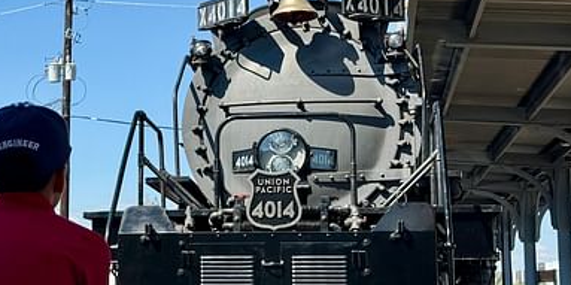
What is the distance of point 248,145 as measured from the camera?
8826mm

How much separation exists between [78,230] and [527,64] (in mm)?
14783

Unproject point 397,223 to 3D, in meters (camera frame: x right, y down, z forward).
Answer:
(0.70, 0.51, 6.69)

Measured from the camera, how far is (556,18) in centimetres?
1346

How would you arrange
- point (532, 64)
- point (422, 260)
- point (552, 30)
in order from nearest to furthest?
point (422, 260) → point (552, 30) → point (532, 64)

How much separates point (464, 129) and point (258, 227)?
1459 cm

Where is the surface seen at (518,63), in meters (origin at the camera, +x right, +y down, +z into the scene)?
(3.51, -1.20, 16.33)

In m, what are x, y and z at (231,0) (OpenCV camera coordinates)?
(-0.48, -1.26, 9.39)

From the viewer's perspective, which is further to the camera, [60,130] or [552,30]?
[552,30]

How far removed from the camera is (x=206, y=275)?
6919 mm

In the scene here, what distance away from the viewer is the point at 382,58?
8869 millimetres

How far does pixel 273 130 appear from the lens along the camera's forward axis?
864 centimetres

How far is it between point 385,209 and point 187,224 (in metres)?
1.47

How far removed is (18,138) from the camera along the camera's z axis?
2.30m

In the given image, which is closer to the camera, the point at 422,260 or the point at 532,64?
the point at 422,260

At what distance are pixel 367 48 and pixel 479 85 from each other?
30.6ft

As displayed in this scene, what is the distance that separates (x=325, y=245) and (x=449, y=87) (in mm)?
10958

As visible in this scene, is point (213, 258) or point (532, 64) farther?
point (532, 64)

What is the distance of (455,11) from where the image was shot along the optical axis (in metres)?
13.7

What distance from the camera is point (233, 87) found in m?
9.28

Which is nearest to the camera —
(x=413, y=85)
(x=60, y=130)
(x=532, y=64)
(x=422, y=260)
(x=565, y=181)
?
(x=60, y=130)

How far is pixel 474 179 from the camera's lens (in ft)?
88.1

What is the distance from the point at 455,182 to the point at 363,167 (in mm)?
867
